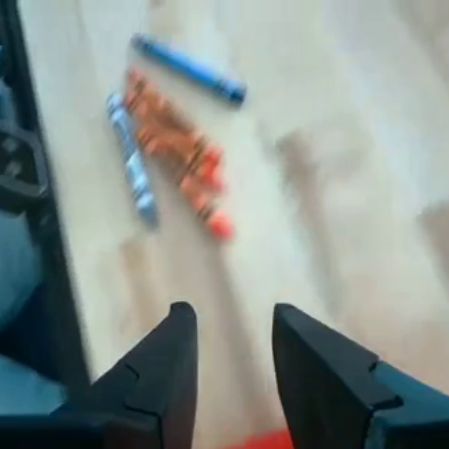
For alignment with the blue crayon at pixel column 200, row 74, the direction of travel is left.
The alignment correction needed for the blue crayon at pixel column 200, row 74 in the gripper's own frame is 0.4 inches left and 2.3 inches up.
